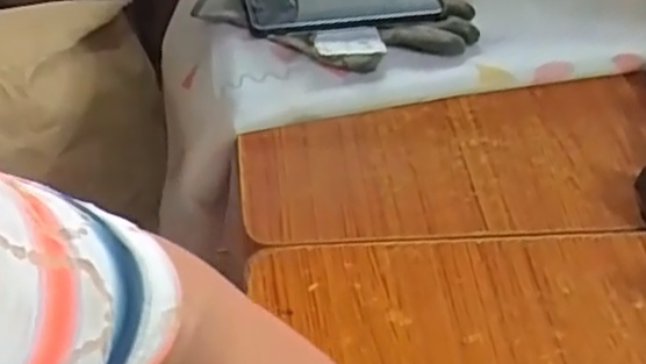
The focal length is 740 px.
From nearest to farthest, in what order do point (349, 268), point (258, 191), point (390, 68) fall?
point (349, 268)
point (258, 191)
point (390, 68)

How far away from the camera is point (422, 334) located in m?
0.431

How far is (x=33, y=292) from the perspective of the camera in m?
0.228

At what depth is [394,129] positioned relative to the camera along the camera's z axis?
54.2cm

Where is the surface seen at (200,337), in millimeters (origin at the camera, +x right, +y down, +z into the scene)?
(-49, 63, 295)

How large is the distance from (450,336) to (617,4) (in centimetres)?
36.4

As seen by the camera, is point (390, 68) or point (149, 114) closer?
point (390, 68)

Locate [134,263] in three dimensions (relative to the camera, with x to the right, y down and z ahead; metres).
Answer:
(-0.072, 0.031, 0.279)

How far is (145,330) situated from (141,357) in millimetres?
12

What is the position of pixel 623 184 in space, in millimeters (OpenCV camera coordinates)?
(213, 2, 527)

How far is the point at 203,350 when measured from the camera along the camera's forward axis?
0.961 feet

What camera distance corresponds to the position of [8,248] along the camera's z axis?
22.3cm

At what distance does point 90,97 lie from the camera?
2.222 feet

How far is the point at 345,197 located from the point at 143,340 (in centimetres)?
23.5

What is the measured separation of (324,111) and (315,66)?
4.3 centimetres

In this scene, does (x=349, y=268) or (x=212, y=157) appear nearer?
(x=349, y=268)

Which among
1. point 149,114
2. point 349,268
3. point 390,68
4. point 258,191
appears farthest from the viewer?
point 149,114

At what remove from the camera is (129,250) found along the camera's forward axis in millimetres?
282

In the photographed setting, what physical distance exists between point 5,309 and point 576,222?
15.23 inches

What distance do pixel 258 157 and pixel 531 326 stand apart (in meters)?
0.215

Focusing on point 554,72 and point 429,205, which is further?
point 554,72

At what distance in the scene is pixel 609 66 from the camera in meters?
0.589

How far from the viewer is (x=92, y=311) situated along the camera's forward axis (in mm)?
250
